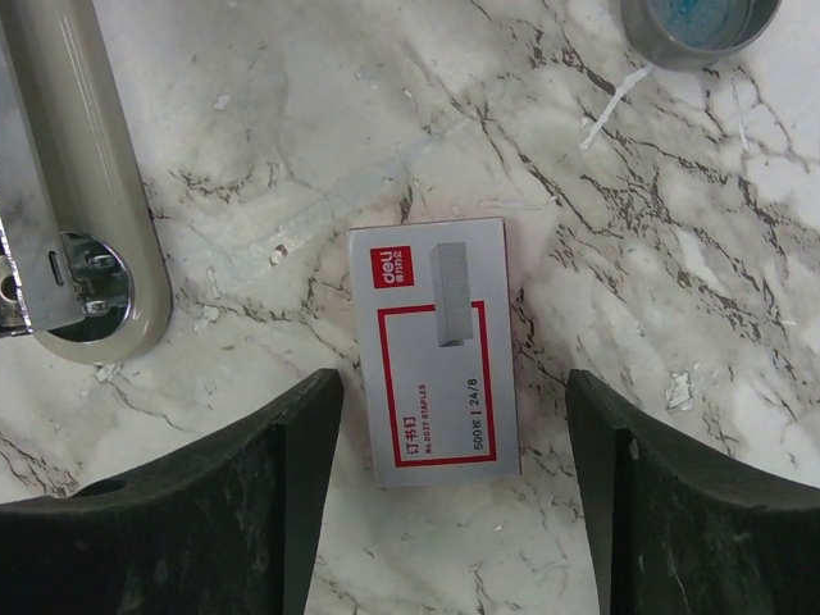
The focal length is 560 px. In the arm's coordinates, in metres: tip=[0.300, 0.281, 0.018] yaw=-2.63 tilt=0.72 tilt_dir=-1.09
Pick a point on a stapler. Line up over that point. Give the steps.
Stapler: pixel (48, 255)
Where the gripper would land: (456, 381)
Error right in the picture ~ -0.090 m
Error up in the picture ~ 0.036 m
Picture right, in the arm's axes = (cos(yaw), sin(yaw)) = (cos(-2.63), sin(-2.63)) = (-0.872, -0.490)
Picture up, in the arm's axes = (-sin(yaw), cos(yaw)) = (0.490, -0.872)
Move = error right * picture right + error up * picture up = -0.090 * (-0.872, -0.490) + 0.036 * (0.490, -0.872) = (0.096, 0.013) m
Target = tip + move = (0.300, 0.281) + (0.096, 0.013) = (0.396, 0.294) m
Distance to move = sqrt(0.096**2 + 0.013**2) = 0.097 m
Already lined up (within 0.02 m)? 0.097 >= 0.02, so no
